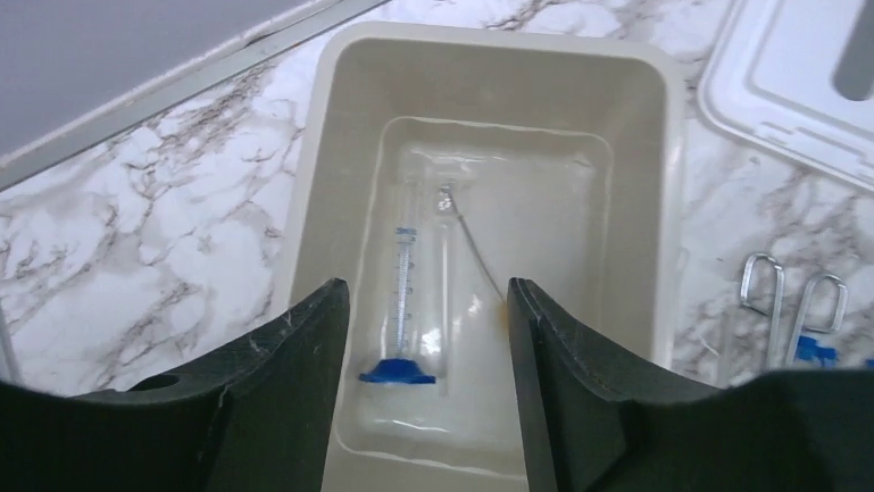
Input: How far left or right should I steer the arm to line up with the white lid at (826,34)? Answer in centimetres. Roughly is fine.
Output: My estimate is 32cm to the right.
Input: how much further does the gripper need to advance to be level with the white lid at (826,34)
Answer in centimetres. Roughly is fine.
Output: 30cm.
